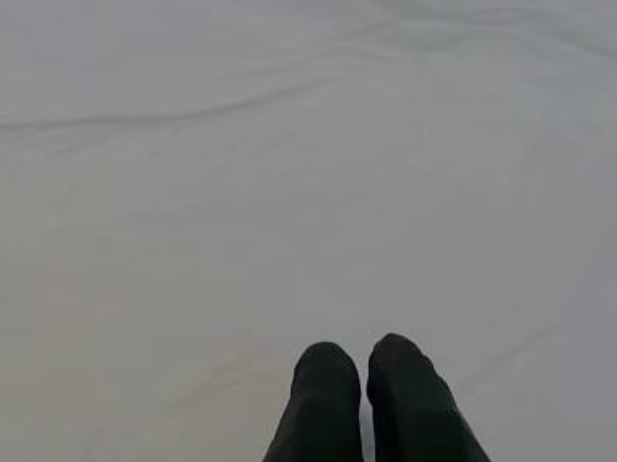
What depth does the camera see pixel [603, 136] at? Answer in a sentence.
The camera's distance to pixel [603, 136] comes out to 23.5 centimeters.

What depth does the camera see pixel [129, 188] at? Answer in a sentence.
The camera's distance to pixel [129, 188] comes out to 20.2 centimeters.

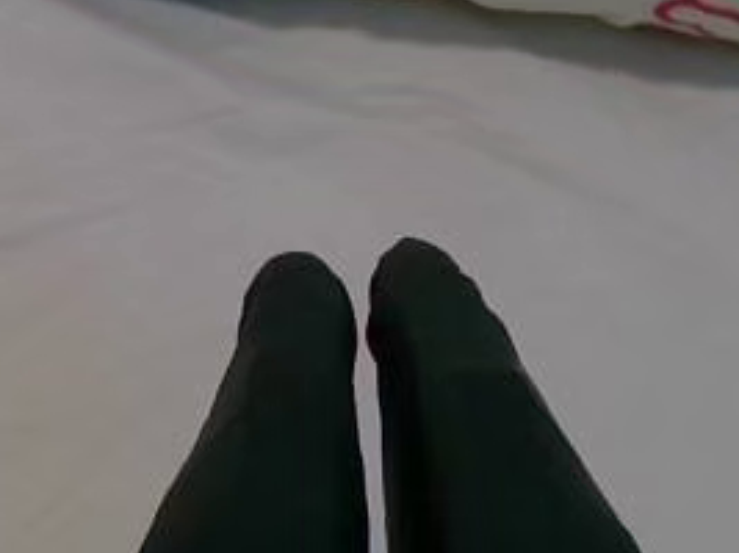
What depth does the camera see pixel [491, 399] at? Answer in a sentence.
The camera's distance to pixel [491, 399] comes out to 7.7 centimeters.

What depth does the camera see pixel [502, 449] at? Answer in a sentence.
The camera's distance to pixel [502, 449] comes out to 7.4 centimeters.

